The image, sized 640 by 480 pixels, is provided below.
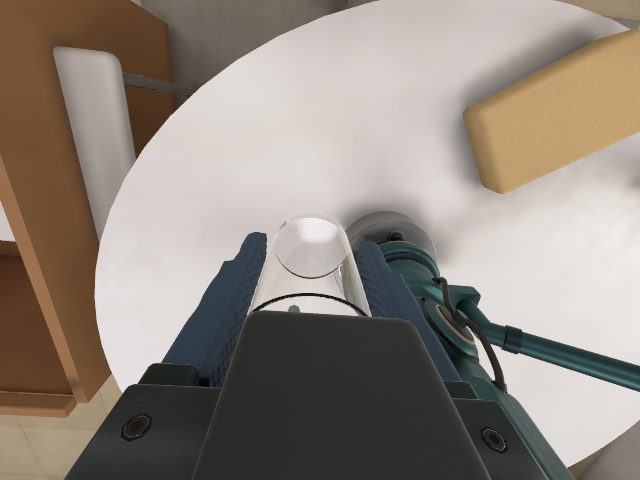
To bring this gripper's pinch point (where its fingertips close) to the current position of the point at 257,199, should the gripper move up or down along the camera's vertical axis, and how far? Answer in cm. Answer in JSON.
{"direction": "up", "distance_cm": 6.7}

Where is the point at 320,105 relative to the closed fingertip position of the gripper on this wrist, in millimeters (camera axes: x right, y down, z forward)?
(5, -185, 198)

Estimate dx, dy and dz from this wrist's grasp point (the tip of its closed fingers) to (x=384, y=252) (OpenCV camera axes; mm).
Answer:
(85, 10, 176)

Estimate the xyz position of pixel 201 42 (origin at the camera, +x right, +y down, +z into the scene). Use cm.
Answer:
(-39.9, -66.5, 92.4)

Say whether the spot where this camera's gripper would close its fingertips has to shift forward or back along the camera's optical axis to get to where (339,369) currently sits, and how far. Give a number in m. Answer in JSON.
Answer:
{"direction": "back", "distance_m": 0.130}

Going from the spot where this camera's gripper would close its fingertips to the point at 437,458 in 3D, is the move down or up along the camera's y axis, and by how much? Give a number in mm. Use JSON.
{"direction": "down", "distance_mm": 18}

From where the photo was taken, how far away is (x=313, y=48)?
34.0 centimetres

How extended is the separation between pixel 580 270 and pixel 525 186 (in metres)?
0.203

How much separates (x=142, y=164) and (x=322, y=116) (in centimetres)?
26.6

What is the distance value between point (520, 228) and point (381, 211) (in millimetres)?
230

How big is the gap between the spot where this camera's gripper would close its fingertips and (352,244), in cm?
23.6

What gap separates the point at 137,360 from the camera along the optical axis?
546 mm

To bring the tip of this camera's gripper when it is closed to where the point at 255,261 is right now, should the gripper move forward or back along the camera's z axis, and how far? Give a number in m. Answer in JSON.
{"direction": "back", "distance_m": 0.037}

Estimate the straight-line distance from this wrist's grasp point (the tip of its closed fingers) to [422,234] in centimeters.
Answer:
27.2

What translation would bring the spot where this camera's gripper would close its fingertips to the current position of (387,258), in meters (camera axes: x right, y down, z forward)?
(0.089, 0.018, 0.177)

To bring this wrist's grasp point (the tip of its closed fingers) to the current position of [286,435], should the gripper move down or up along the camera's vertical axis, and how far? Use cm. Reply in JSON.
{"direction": "down", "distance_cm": 1.6}

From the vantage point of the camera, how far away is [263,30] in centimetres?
91.3

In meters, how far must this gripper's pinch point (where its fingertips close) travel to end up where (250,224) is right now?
0.286

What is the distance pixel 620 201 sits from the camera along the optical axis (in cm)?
42.6

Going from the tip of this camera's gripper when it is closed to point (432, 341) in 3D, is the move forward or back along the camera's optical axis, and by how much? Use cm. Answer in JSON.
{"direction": "back", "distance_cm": 7.7}
